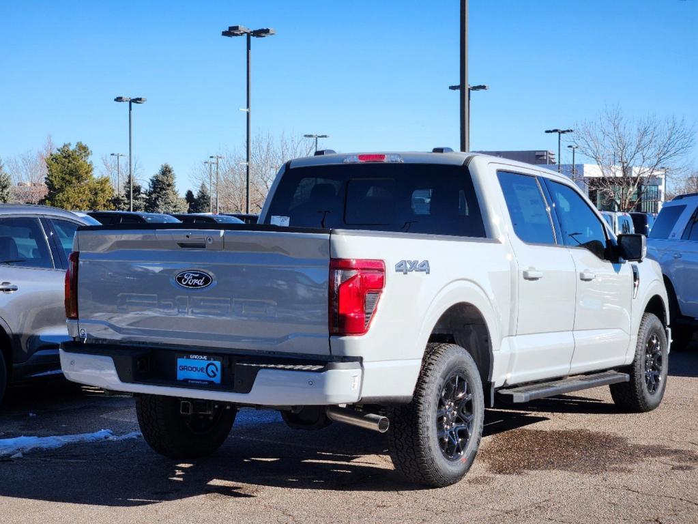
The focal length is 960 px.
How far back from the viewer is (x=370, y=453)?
668 cm

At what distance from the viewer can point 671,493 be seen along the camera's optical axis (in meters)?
5.59

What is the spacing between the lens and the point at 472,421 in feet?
19.3

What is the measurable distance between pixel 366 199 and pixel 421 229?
53cm

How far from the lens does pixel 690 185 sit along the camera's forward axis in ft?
232

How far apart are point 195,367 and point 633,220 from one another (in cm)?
523

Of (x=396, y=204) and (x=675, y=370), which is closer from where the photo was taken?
(x=396, y=204)

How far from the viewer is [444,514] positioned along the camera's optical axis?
514cm

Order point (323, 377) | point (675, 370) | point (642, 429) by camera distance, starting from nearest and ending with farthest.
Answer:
point (323, 377)
point (642, 429)
point (675, 370)

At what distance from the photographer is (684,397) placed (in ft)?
30.2

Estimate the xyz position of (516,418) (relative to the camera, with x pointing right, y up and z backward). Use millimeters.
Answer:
(1404, -1315, -8070)

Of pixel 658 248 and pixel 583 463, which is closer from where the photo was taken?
pixel 583 463

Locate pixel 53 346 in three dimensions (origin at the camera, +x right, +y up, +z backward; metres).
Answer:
(-2.55, -0.73, -8.30)

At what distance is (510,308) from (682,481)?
149cm

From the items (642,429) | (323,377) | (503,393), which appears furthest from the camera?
(642,429)

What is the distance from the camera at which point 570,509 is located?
5.23m

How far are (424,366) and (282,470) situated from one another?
4.43ft

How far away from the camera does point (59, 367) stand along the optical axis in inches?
328

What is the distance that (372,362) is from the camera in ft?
16.3

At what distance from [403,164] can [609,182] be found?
49.3 meters

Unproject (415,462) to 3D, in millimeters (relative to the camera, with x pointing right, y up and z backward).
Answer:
(371, -1124, -5391)

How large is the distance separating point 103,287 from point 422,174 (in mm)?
2370
